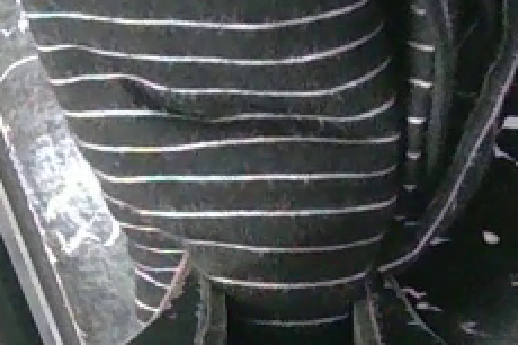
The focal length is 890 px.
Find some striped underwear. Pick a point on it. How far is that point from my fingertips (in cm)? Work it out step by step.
Where the fingertips would meet: pixel (297, 271), depth ≈ 14.9 cm
Striped underwear: pixel (282, 39), depth ≈ 10.6 cm
Forward = object depth - fingertip depth = 10.6 - 14.9 = -4.3 cm
Right of the fingertips ≈ -0.1 cm
Down from the fingertips ≈ -3.3 cm
Straight-line distance = sqrt(forward^2 + right^2 + down^2) = sqrt((-4.3)^2 + (-0.1)^2 + (-3.3)^2) = 5.4 cm
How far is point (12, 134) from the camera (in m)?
0.219
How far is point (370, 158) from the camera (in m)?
0.112
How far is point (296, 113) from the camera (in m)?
0.111
